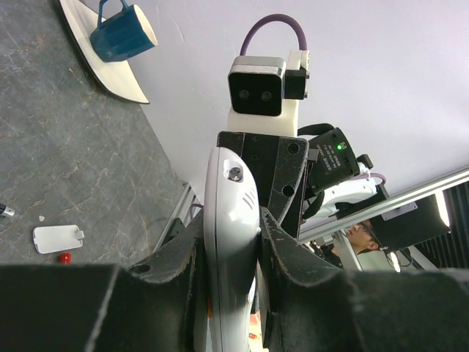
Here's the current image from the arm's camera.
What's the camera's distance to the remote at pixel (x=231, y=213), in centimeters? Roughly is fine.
9 cm.

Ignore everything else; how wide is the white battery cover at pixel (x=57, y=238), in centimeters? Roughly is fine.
3 cm.

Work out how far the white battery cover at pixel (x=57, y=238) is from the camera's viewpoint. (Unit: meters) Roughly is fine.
0.31 m.

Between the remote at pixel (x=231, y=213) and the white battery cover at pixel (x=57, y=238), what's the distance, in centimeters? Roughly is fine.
30 cm.

